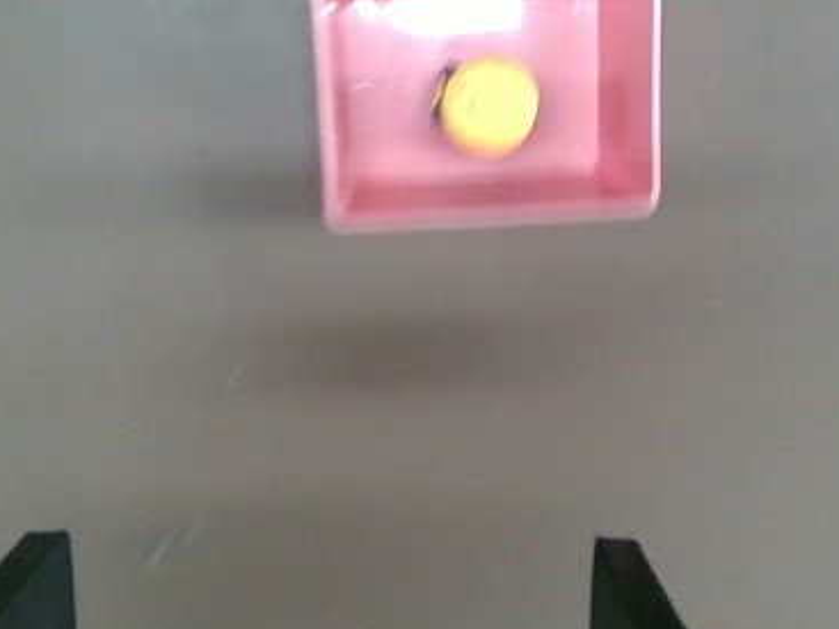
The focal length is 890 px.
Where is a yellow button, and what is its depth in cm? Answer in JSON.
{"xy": [488, 110], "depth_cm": 35.8}
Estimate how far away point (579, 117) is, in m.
0.443
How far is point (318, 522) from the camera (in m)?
0.476
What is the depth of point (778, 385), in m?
0.474
